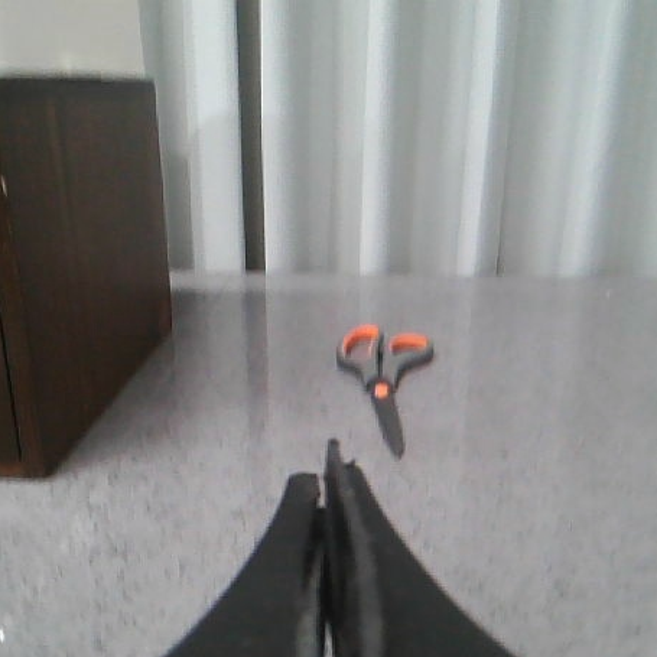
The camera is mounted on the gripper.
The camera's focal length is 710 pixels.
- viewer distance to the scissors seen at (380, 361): 0.554 metres
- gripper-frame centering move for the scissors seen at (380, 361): 0.044 metres right / 0.147 metres down
